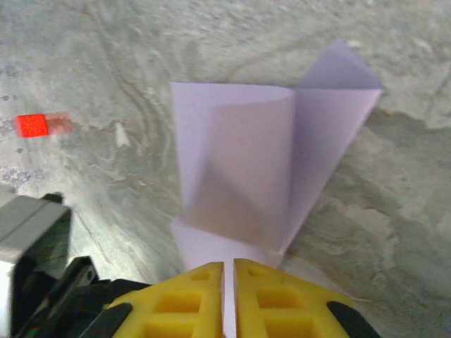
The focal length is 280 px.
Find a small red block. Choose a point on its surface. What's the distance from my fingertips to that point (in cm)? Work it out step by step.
Where the fingertips would meet: pixel (229, 273), depth ~ 9.3 cm
Small red block: pixel (32, 126), depth ~ 36.3 cm
Ahead = object depth - fingertip depth = 36.3 - 9.3 = 27.0 cm
Right of the fingertips ~ -26.0 cm
Down from the fingertips ~ -9.3 cm
Total distance = sqrt(ahead**2 + right**2 + down**2) = sqrt(27.0**2 + (-26.0)**2 + (-9.3)**2) = 38.6 cm
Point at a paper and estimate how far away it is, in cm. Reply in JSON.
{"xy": [261, 148], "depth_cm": 9.9}
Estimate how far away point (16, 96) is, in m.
0.528
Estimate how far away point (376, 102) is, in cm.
6.8
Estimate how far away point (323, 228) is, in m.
0.087
